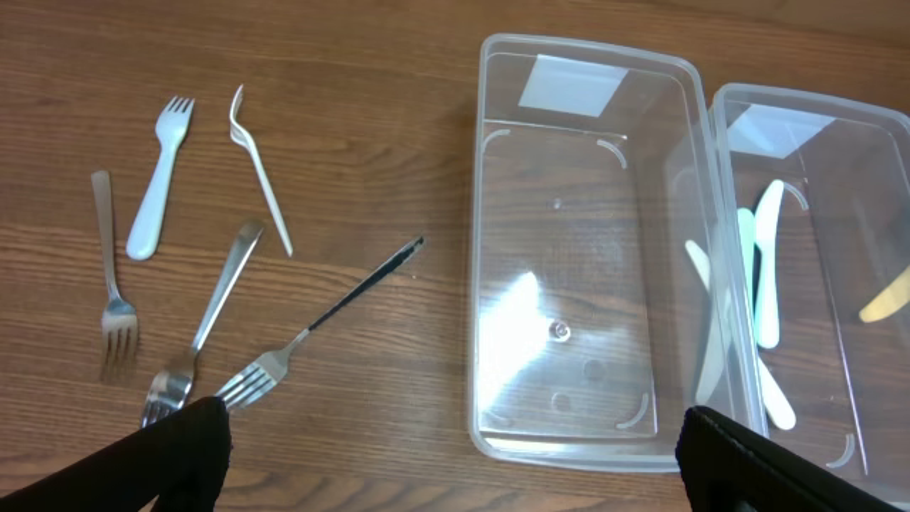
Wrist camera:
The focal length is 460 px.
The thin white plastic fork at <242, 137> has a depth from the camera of 41.3 cm.
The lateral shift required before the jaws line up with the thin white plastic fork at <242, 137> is 19.3 cm left.
